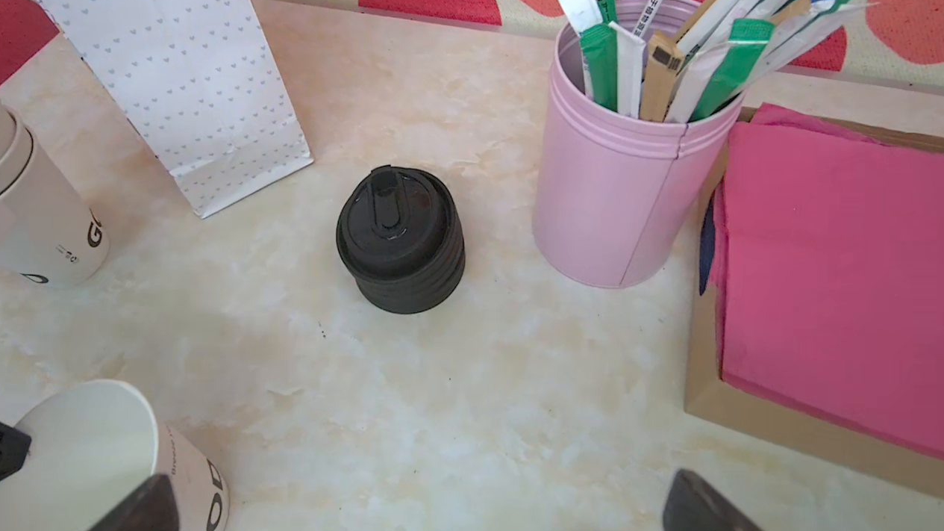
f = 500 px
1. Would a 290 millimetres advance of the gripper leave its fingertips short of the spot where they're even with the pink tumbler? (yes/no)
No.
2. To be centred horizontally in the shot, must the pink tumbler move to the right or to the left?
Left.
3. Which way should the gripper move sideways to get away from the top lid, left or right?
Right.
